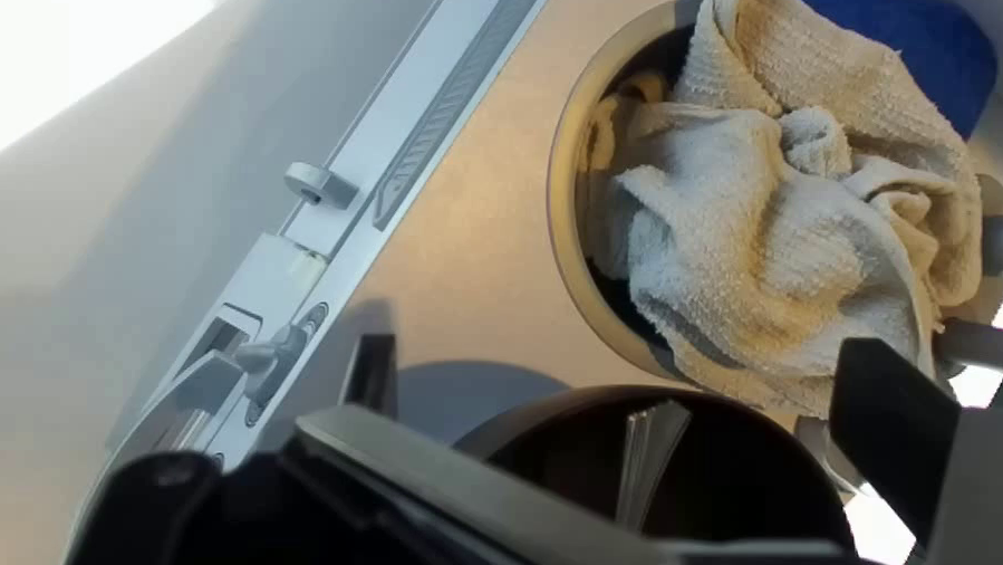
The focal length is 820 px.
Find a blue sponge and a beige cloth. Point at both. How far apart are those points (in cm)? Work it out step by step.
Blue sponge: at (925, 28), depth ~ 34.4 cm
Beige cloth: at (787, 229), depth ~ 30.8 cm
Difference in the image plane ~ 11.2 cm
Depth difference = 34.4 - 30.8 = 3.6 cm
Total distance = sqrt(difference in the image plane**2 + depth difference**2) = sqrt(11.2**2 + 3.6**2) = 11.8 cm
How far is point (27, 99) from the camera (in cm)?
65.6
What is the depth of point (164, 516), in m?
0.09
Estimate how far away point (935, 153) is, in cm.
33.7
